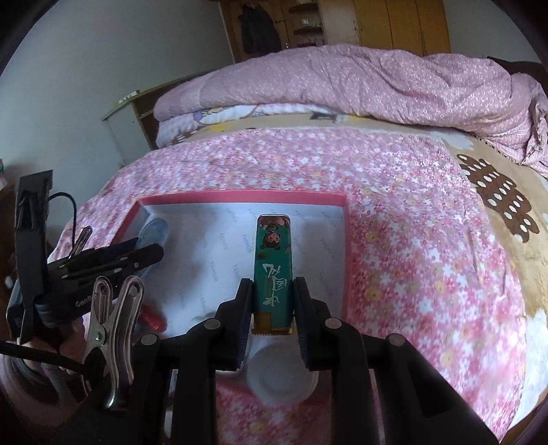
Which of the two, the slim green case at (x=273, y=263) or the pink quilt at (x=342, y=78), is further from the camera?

the pink quilt

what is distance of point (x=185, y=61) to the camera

approx. 164.2cm

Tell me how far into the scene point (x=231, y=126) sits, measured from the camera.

approx. 60.1cm

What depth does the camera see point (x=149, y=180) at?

approx. 39.4cm

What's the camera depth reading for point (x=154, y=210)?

approx. 27.2cm

